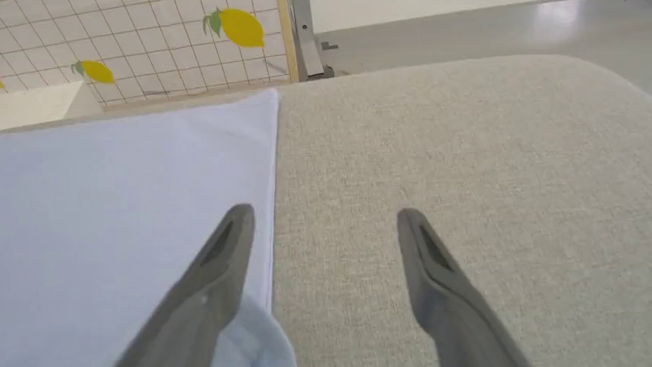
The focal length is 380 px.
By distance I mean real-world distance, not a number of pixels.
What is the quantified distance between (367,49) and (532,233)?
0.956 meters

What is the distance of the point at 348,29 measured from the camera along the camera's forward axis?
3.370ft

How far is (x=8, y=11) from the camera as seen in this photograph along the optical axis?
687mm

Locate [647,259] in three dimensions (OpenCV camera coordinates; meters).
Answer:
(0.178, 0.042, 0.210)

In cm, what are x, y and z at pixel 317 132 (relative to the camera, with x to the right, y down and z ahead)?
(-0.6, -4.0, 29.4)

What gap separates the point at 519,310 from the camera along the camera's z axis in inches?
7.51

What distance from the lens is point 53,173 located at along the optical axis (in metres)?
0.277

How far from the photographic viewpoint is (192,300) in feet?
0.234

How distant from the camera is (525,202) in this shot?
0.775 feet

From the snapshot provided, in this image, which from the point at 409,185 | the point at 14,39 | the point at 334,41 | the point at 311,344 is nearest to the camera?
the point at 311,344

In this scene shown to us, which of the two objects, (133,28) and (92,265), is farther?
(133,28)

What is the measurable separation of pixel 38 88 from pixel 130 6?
1.037 ft

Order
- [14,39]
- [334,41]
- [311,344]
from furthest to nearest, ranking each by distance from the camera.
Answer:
[334,41] > [14,39] > [311,344]

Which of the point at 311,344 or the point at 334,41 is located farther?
the point at 334,41

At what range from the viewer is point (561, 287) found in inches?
7.82

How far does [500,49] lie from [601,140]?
0.854 m

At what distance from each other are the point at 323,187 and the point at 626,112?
24.7cm

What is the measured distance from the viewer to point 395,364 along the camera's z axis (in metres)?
0.173

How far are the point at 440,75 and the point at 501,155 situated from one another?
0.379 ft

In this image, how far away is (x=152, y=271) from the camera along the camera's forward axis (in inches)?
8.33

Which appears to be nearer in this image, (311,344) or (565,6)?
(311,344)

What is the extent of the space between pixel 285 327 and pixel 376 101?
206mm

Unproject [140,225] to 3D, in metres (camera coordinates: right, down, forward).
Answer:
(-0.119, 0.027, 0.236)
